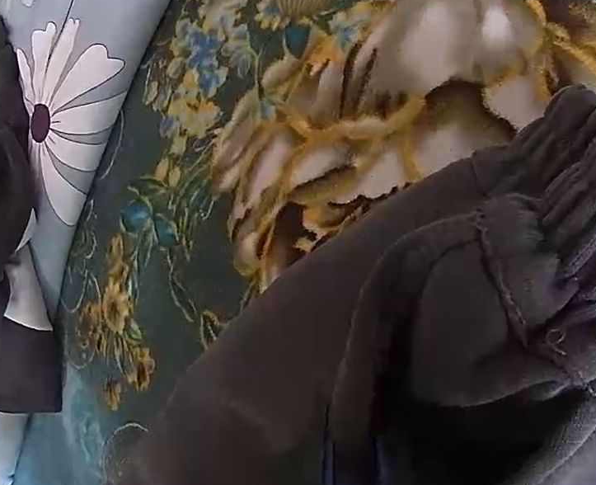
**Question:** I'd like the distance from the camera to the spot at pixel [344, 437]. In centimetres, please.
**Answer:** roughly 10.5 centimetres

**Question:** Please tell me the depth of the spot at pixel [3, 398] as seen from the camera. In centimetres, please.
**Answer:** roughly 47.3 centimetres

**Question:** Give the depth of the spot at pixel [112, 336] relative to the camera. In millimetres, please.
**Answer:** roughly 363 millimetres

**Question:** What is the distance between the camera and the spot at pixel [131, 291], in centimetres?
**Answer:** roughly 34.5 centimetres

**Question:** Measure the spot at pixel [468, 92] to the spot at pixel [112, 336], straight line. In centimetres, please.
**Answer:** roughly 30.3 centimetres

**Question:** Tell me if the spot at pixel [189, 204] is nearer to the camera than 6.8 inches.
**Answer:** no

